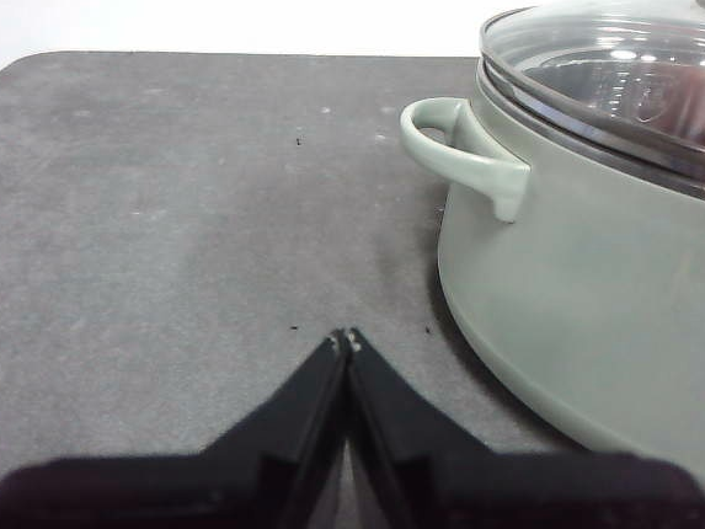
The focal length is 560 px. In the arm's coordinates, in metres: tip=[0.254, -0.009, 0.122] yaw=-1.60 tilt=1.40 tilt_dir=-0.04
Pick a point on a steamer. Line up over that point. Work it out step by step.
Steamer: pixel (594, 282)
Going straight down, the gripper lands: below the picture
Error right in the picture: about 0.086 m
Error up in the picture: about 0.057 m
Picture right, in the arm's axes = (cos(yaw), sin(yaw)) = (cos(-1.60), sin(-1.60)) = (-0.029, -1.000)
Picture up, in the arm's axes = (-sin(yaw), cos(yaw)) = (1.000, -0.029)
Move = error right * picture right + error up * picture up = 0.086 * (-0.029, -1.000) + 0.057 * (1.000, -0.029) = (0.055, -0.088) m
Goal = tip + move = (0.254, -0.009) + (0.055, -0.088) = (0.309, -0.097) m
Distance to move = sqrt(0.055^2 + (-0.088)^2) = 0.104 m
Lined up to begin with (within 0.02 m)? 0.104 >= 0.02, so no
